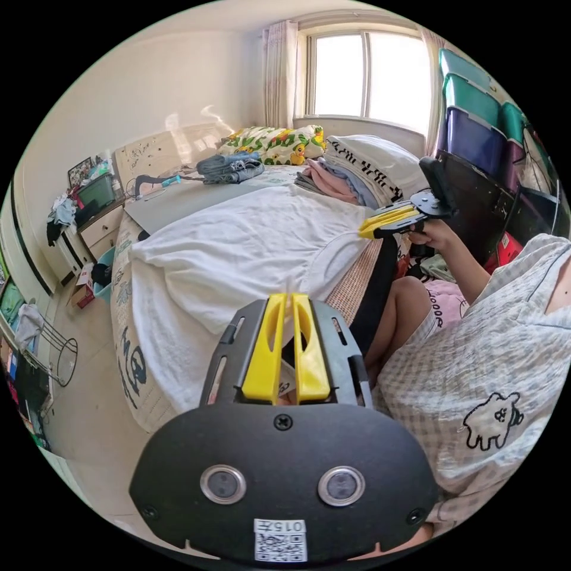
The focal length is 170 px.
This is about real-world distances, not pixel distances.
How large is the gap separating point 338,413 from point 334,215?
47.4 cm

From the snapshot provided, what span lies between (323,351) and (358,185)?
0.65 metres

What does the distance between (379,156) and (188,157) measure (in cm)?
249.2

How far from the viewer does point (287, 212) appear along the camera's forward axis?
0.43m

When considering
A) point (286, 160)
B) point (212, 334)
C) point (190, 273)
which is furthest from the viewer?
point (286, 160)

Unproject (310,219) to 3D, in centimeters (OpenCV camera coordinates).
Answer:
(6.0, -18.1, 40.1)

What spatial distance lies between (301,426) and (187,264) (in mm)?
281

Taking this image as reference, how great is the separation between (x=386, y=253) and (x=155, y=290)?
520mm

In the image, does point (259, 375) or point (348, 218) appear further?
point (348, 218)

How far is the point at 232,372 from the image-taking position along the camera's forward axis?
6.7 cm

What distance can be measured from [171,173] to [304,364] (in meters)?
2.37

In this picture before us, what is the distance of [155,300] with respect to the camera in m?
0.23

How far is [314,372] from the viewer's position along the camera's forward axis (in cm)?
6.9

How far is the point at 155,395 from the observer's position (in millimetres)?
152

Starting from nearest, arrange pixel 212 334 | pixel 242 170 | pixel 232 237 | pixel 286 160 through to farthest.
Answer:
pixel 212 334
pixel 232 237
pixel 242 170
pixel 286 160

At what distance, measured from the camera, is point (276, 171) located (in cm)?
98.5

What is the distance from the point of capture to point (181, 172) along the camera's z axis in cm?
141.3

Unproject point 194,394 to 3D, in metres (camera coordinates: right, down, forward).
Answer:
(-0.106, 0.119, 0.151)

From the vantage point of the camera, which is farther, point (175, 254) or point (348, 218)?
point (348, 218)

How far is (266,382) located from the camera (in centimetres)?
6.4

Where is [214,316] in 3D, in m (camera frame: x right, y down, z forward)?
(-0.095, 0.033, 0.205)

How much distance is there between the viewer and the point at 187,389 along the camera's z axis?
15.4 centimetres

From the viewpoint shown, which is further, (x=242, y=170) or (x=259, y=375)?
(x=242, y=170)
